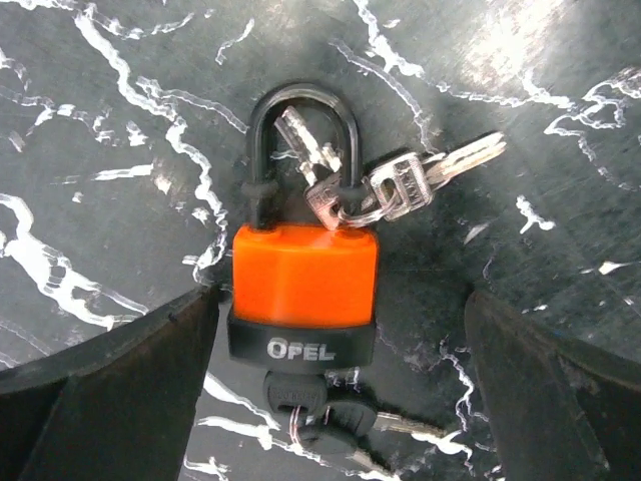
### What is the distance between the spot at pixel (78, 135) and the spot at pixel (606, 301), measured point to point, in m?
~0.179 m.

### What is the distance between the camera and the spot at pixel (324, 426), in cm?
~16.8 cm.

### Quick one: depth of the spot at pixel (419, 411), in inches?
~6.8 in.

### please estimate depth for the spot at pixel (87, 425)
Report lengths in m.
~0.076 m.

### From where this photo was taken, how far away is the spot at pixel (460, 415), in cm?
~17.2 cm.

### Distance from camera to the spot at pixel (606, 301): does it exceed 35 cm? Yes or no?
No.

